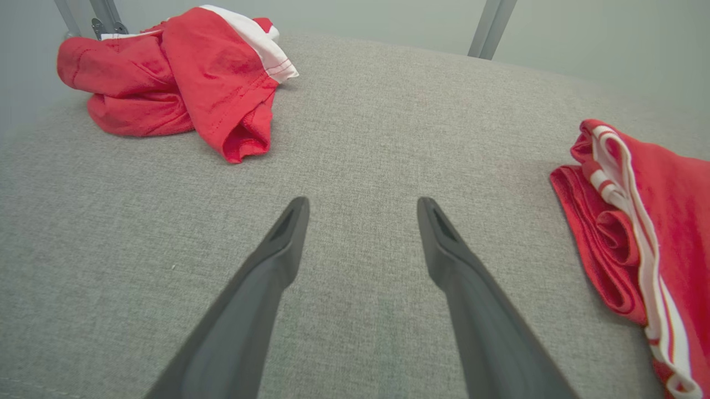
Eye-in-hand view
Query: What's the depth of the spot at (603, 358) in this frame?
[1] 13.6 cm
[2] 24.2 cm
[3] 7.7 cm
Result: 1
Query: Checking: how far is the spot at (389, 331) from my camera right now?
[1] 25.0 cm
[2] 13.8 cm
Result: 2
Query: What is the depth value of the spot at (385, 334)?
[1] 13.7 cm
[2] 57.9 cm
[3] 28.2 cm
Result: 1
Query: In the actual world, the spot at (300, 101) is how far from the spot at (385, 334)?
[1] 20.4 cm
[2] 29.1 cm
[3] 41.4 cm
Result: 1
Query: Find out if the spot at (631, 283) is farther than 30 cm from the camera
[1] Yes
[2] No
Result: 2
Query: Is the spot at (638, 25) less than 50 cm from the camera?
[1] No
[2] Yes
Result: 1
